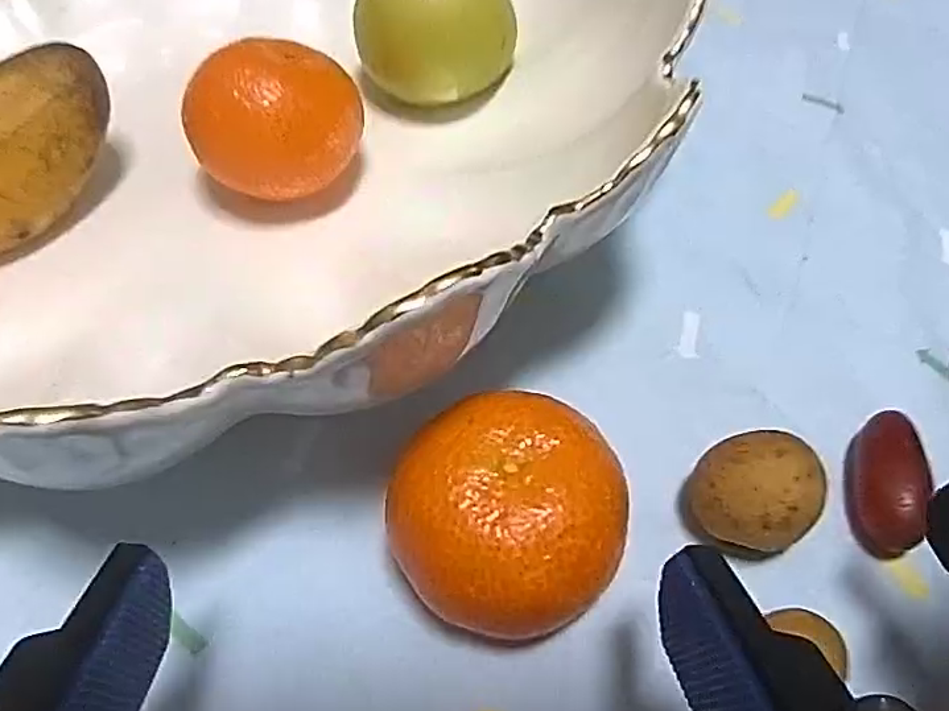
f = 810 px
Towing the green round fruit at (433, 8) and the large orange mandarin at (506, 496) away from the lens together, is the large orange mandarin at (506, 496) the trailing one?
Yes.
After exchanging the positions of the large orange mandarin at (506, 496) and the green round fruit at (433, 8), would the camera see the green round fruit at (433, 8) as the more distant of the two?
No.
